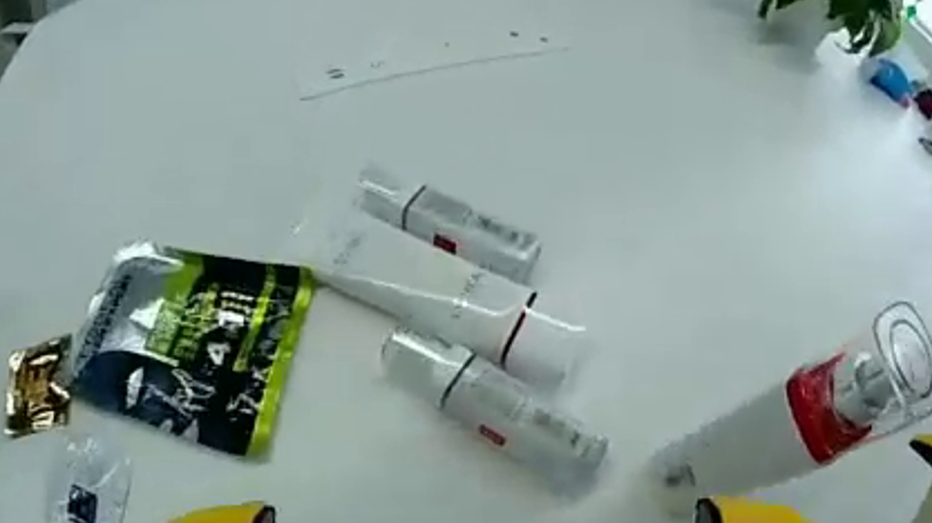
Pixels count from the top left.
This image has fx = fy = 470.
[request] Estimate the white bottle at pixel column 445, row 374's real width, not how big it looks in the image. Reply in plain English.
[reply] The white bottle at pixel column 445, row 374 is approximately 3.1 centimeters in width.
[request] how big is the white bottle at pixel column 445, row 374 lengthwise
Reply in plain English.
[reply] At full length, the white bottle at pixel column 445, row 374 measures close to 12.4 centimeters.
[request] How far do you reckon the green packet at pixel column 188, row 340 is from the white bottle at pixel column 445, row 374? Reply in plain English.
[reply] The actual distance between the green packet at pixel column 188, row 340 and the white bottle at pixel column 445, row 374 is close to 15.6 centimeters.
